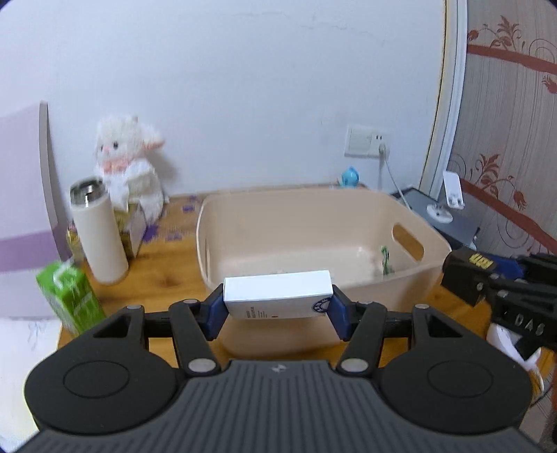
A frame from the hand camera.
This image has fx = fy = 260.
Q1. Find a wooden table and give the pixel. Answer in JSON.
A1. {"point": [157, 275]}

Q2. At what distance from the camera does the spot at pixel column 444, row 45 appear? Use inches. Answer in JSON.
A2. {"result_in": 24.6}

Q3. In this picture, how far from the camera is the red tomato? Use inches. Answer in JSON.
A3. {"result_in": null}

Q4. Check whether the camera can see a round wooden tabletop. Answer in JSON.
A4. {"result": false}

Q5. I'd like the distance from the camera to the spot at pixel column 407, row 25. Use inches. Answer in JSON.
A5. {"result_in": 22.0}

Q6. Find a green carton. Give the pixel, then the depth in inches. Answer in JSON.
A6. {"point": [71, 300], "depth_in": 7.5}

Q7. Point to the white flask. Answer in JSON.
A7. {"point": [99, 233]}

